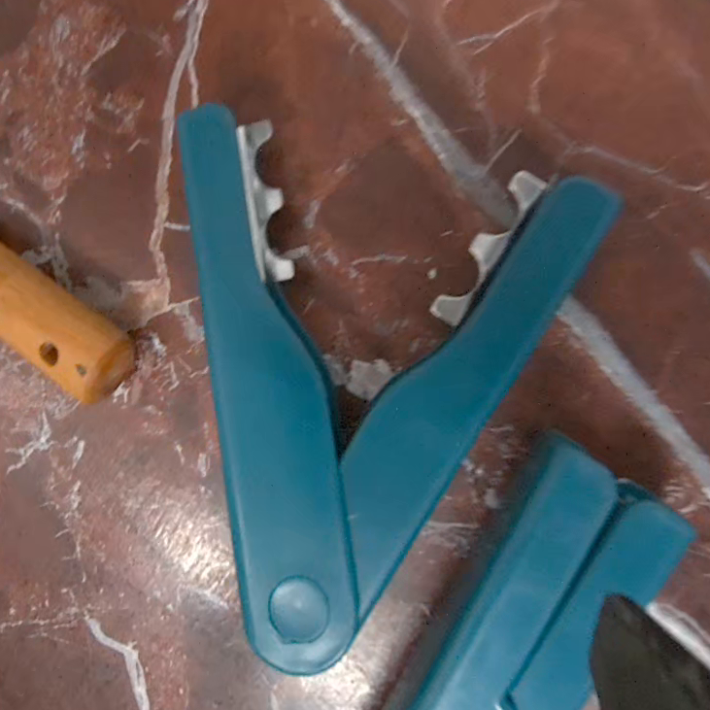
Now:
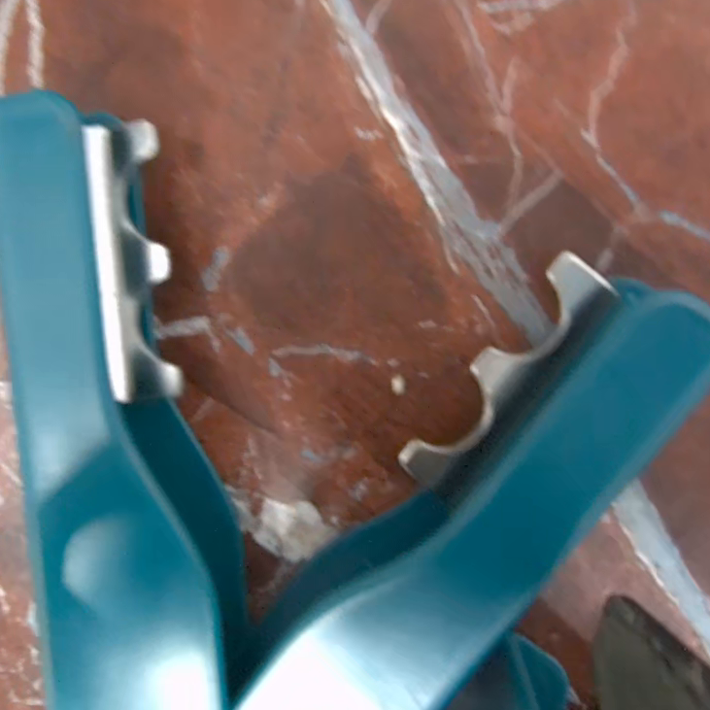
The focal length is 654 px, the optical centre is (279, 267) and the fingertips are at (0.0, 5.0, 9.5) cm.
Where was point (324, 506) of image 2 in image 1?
[391, 360]
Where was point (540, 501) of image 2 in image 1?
[513, 307]
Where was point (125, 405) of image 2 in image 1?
[266, 284]
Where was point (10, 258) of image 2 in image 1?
[194, 208]
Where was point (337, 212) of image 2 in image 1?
[384, 171]
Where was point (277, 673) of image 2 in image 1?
[363, 430]
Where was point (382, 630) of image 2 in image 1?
[427, 400]
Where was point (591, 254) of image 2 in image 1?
[541, 174]
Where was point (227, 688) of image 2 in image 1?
[335, 449]
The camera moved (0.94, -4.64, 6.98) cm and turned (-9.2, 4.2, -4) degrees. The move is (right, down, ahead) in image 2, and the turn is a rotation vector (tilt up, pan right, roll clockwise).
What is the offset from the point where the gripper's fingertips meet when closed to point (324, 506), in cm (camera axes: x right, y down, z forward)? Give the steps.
Match in image 1: (391, 360)
Lens distortion: small
Corrected for the turn = (391, 360) rotated by (9.2, -4.2, 4) degrees = (338, 260)
Shift in y = 260 - 506 = -246 px
Pixels from centre = 260 - 267 = -7 px
Depth = (focal length * move down - pixels from centre * move ahead) / shift = (654 * (-4.64) - (-7) * 6.98) / (-246) = (-3034.56 - (-48.86)) / (-246) = -2985.7 / (-246) = 12.1 cm
Right of the camera: about 0.8 cm
Down from the camera: about 4.1 cm
Offset = (right, down, depth) - fingertips = (0.8, 4.1, 12.1) - (0.0, 5.0, 9.5) = (0.8, -0.9, 2.6) cm
Between the fingers? no
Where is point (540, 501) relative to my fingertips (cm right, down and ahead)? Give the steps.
Match in image 1: (513, 307)
Lens distortion: small
Corrected for the turn = (513, 307) rotated by (9.2, -4.2, 4) degrees = (461, 216)
Shift in y = 216 - 501 = -285 px
Pixels from centre = 216 - 267 = -51 px
Depth = (focal length * move down - pixels from centre * move ahead) / shift = (654 * (-4.64) - (-51) * 6.98) / (-285) = (-3034.56 - (-355.98)) / (-285) = -2678.58 / (-285) = 9.4 cm
Right of the camera: about 3.7 cm
Down from the camera: about 3.1 cm
Offset = (right, down, depth) - fingertips = (3.7, 3.1, 9.4) - (0.0, 5.0, 9.5) = (3.7, -1.9, -0.1) cm
Between the fingers? maybe
